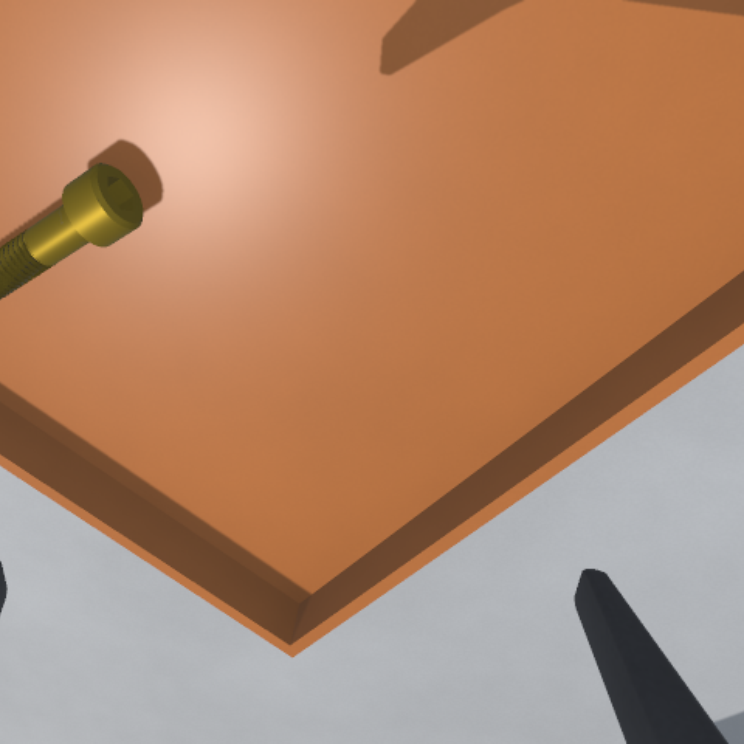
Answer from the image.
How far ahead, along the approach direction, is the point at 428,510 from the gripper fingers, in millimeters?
roughly 91 millimeters
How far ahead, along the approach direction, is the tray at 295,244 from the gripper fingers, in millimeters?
roughly 98 millimeters
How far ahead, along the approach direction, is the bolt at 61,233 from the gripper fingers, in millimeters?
roughly 95 millimeters
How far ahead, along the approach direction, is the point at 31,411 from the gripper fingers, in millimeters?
roughly 113 millimeters
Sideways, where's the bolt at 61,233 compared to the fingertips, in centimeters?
left by 4.8 centimeters
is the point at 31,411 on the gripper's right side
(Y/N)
N
